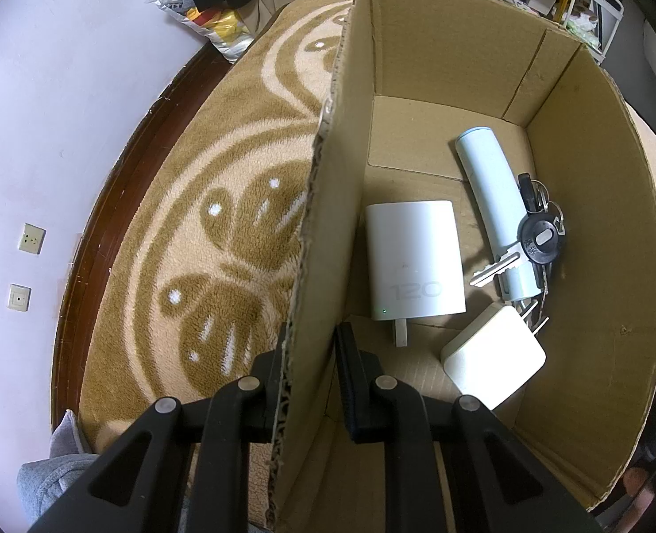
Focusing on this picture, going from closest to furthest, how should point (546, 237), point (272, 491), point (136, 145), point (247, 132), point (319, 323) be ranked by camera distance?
point (272, 491) < point (319, 323) < point (546, 237) < point (247, 132) < point (136, 145)

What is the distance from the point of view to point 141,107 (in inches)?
27.14

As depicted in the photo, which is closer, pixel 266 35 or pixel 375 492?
pixel 375 492

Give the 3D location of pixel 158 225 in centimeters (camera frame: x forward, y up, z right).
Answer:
(20.9, 3.7, -15.1)

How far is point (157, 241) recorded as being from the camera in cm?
20.5

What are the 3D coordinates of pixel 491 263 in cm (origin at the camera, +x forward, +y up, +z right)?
(15.5, 0.1, 10.6)

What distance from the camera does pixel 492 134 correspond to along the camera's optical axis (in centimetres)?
13.9

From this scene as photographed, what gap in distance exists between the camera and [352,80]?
3.32 inches

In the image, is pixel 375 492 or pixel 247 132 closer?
pixel 375 492

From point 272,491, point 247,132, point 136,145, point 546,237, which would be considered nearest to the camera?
point 272,491

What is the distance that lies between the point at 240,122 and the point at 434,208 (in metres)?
0.191

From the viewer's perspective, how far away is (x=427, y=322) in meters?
0.156

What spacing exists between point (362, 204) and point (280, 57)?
21.6 cm

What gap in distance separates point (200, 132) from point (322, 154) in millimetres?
230

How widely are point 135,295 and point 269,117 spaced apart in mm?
199

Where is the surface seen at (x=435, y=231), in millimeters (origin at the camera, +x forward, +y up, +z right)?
(132, 18, 55)

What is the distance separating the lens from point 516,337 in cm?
11.3

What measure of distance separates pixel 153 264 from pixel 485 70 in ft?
0.990

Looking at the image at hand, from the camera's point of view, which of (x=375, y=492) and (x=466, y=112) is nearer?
(x=375, y=492)

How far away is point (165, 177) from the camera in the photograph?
0.221 m

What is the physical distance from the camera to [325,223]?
0.075 metres

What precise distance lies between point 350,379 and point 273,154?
7.17 inches

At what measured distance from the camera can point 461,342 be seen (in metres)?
0.131
